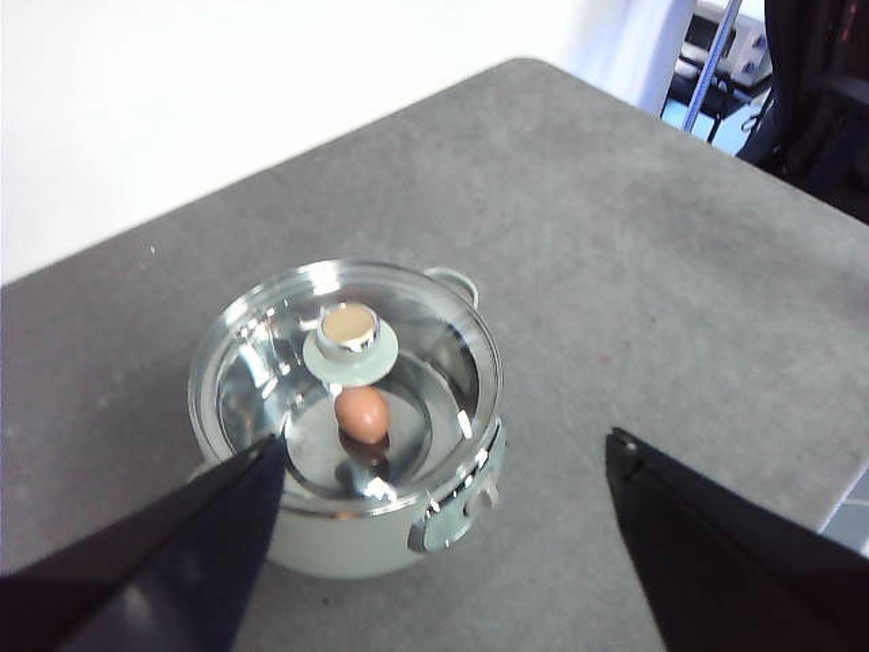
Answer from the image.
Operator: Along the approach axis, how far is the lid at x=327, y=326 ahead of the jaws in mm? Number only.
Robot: 305
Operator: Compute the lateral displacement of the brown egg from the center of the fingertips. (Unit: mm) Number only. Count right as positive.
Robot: -72
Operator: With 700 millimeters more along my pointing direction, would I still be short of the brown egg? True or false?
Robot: False.
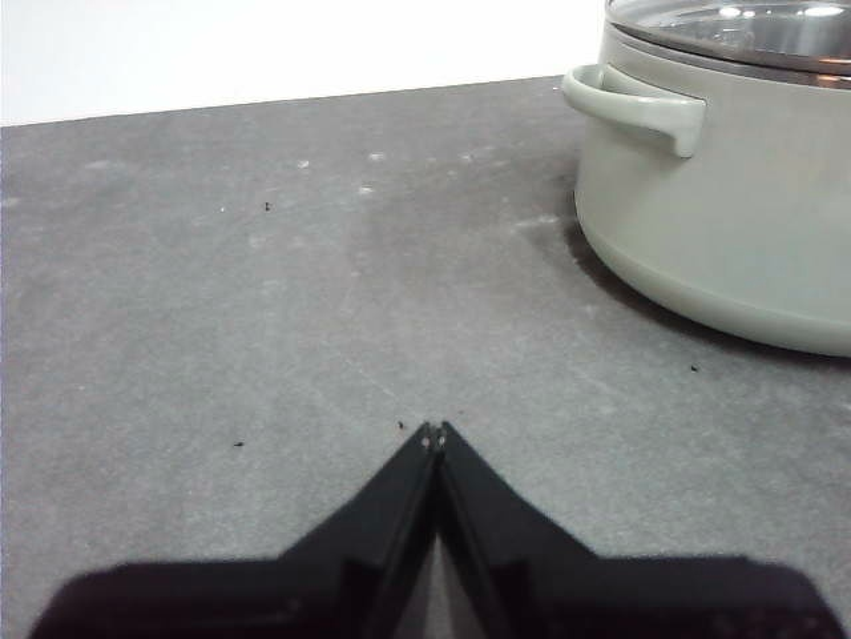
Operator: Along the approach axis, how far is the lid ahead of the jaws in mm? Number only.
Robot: 314
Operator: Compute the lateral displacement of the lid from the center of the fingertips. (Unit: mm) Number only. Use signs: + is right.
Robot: 230
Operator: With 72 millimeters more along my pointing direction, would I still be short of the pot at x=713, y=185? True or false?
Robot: True.
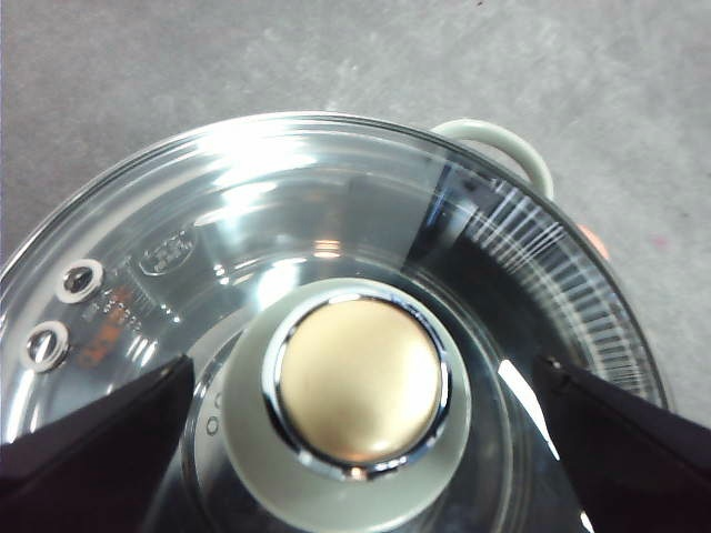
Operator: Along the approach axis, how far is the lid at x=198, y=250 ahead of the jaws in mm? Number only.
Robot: 97
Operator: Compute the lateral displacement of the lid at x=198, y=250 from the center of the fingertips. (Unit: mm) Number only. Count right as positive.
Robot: -73
